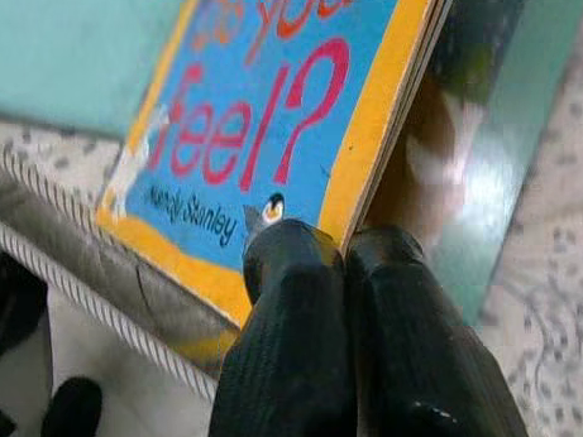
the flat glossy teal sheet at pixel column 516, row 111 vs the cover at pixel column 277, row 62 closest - the cover
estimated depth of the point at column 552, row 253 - 19.4 centimetres
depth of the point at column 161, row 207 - 18.4 centimetres
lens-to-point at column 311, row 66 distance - 13.2 centimetres
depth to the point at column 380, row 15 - 11.7 centimetres
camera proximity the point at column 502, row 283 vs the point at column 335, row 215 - the point at column 335, row 215
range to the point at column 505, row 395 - 6.2 centimetres
